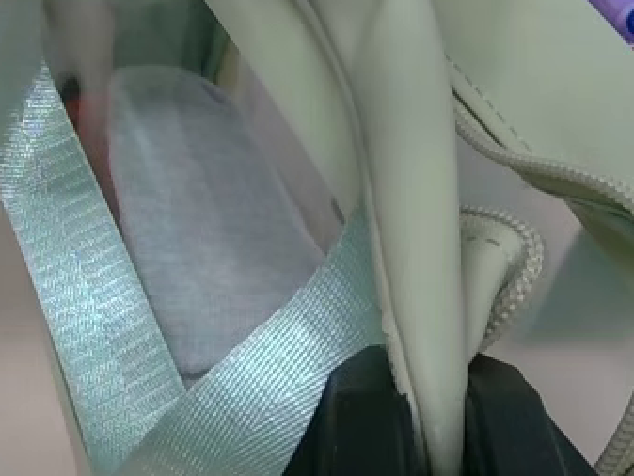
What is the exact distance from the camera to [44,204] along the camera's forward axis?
0.566 feet

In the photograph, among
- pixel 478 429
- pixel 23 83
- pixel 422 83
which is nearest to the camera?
pixel 478 429

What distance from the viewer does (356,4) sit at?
0.364ft

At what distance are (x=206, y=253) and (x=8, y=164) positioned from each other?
0.163ft

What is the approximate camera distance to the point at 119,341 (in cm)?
17.2

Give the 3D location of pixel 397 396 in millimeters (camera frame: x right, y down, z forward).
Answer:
(8, 16, 74)

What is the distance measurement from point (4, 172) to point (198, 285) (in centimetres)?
5.2

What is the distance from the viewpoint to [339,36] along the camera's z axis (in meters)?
0.11

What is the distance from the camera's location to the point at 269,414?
109mm

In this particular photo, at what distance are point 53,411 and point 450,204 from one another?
174 mm

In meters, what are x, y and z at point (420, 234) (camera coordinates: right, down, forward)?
(0.012, 0.000, 0.086)

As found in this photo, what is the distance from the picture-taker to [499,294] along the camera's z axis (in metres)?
0.09

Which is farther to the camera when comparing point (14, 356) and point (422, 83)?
point (14, 356)

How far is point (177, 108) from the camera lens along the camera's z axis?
197 mm

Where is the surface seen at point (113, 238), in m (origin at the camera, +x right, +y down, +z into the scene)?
(-0.047, 0.000, 0.176)

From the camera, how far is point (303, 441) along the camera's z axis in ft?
0.23

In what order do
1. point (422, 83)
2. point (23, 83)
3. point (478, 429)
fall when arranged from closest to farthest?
1. point (478, 429)
2. point (422, 83)
3. point (23, 83)

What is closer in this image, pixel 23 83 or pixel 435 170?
pixel 435 170

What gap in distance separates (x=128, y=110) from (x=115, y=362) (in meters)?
0.06

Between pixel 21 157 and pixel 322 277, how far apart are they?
0.10 metres

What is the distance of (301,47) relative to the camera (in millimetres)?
119

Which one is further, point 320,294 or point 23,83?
point 23,83
